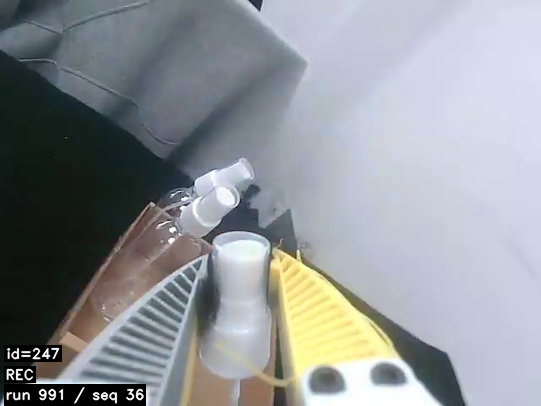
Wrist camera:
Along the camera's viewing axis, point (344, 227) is 1241 mm out.
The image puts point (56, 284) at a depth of 297 mm.
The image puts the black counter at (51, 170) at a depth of 376 mm.
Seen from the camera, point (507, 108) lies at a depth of 937 mm.
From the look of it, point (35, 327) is 264 mm from the camera.
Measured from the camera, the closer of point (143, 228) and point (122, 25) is point (143, 228).
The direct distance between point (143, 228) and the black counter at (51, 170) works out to 121 mm.
